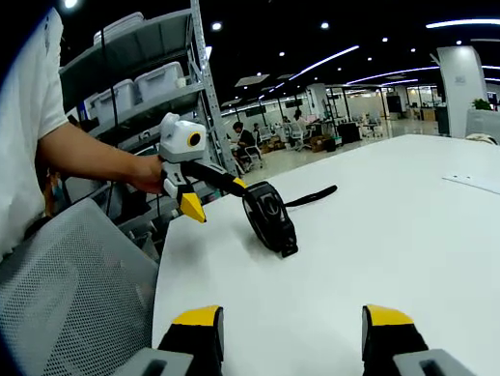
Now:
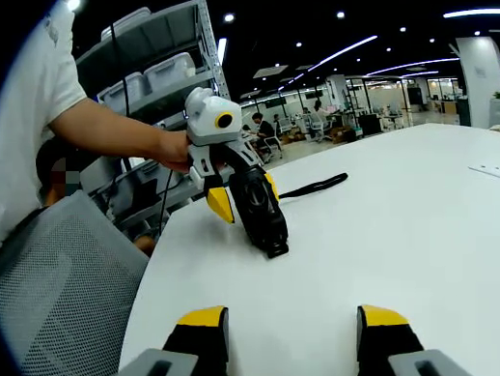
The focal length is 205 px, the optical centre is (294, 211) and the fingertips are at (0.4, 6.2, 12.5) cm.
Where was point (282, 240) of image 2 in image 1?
[292, 242]
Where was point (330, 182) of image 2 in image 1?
[322, 193]
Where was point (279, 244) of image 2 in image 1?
[291, 245]
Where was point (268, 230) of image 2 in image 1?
[281, 236]
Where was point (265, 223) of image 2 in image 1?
[278, 230]
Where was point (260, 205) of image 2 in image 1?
[275, 214]
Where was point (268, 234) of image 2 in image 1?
[281, 238]
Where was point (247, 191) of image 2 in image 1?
[264, 203]
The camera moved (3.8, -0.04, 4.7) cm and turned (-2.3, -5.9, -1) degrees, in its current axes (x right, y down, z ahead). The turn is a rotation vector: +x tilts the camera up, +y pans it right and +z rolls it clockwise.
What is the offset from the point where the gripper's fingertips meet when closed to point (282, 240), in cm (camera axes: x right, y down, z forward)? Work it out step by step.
Match in image 1: (292, 242)
Lens distortion: small
Corrected for the turn = (292, 242) rotated by (2.3, 5.9, 1) degrees = (313, 234)
Parallax in x = 313 - 282 = 31 px
Pixels from centre = 313 - 294 = 19 px
Depth = (focal length * move right - pixels from centre * move ahead) / parallax = (205 * 3.8 - 19 * 4.7) / 31 = (779 - 89.3) / 31 = 689.7 / 31 = 22.2 cm
Right of the camera = (x - centre x) * depth / focal length = (282 - 294) * 22.2 / 205 = -1.3 cm
Down from the camera = (y - centre y) * depth / focal length = (240 - 211) * 22.2 / 205 = 3.1 cm
Offset = (right, down, depth) - fingertips = (-1.3, 3.1, 22.2) - (0.4, 6.2, 12.5) = (-1.7, -3.1, 9.7) cm
Would closing now pinch that exact spot? no
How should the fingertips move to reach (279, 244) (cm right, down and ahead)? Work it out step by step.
Match in image 1: (291, 245)
Lens distortion: small
Corrected for the turn = (291, 245) rotated by (2.3, 5.9, 1) degrees = (312, 237)
Parallax in x = 312 - 279 = 33 px
Pixels from centre = 312 - 294 = 18 px
Depth = (focal length * move right - pixels from centre * move ahead) / parallax = (205 * 3.8 - 18 * 4.7) / 33 = (779 - 84.6) / 33 = 694.4 / 33 = 21.0 cm
Right of the camera = (x - centre x) * depth / focal length = (279 - 294) * 21.0 / 205 = -1.5 cm
Down from the camera = (y - centre y) * depth / focal length = (244 - 211) * 21.0 / 205 = 3.4 cm
Offset = (right, down, depth) - fingertips = (-1.5, 3.4, 21.0) - (0.4, 6.2, 12.5) = (-1.9, -2.8, 8.5) cm
Would closing now pinch that exact spot? no
